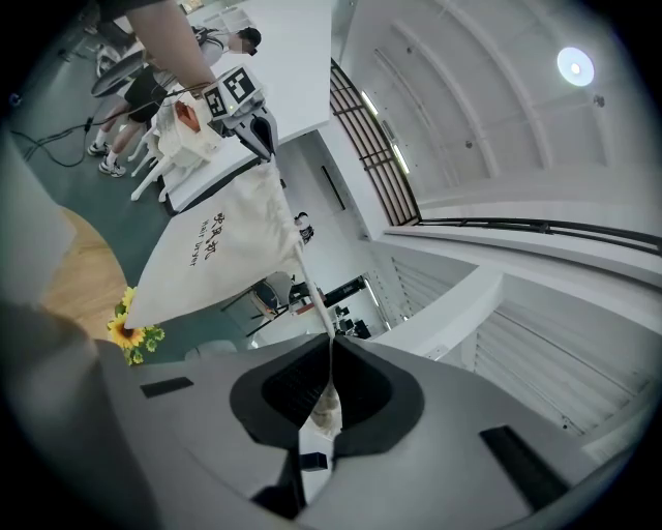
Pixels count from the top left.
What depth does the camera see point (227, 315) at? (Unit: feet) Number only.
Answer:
5.2
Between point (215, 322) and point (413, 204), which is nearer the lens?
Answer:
point (215, 322)
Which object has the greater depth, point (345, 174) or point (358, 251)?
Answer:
point (358, 251)
